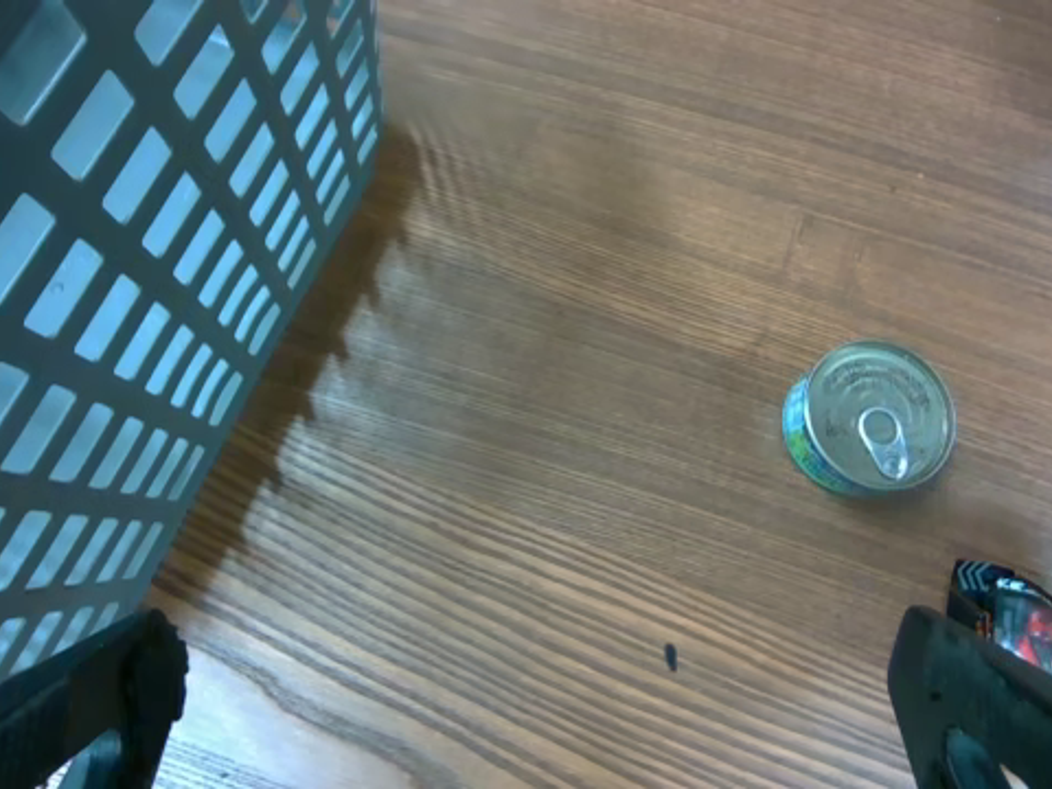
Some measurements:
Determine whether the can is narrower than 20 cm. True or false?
true
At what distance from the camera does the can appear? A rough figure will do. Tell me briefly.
About 35 cm from the camera.
